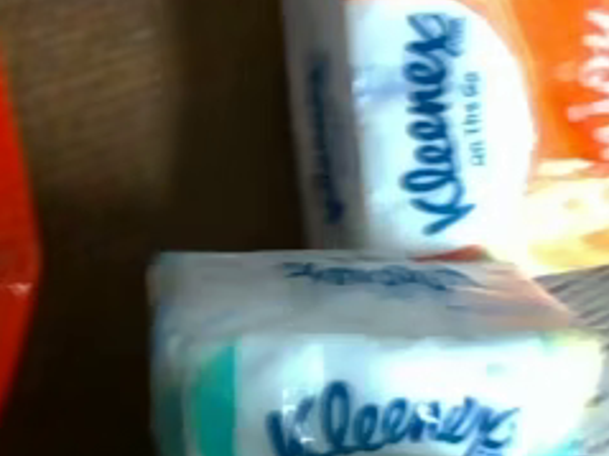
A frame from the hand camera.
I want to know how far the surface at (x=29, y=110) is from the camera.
That's 0.124 m.
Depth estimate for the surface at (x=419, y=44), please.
The surface at (x=419, y=44) sits about 0.114 m away.
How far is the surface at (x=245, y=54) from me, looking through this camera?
Somewhere near 0.135 m.
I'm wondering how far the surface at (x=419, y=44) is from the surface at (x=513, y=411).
Estimated: 0.052 m.
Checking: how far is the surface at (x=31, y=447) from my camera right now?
Looks like 0.125 m.
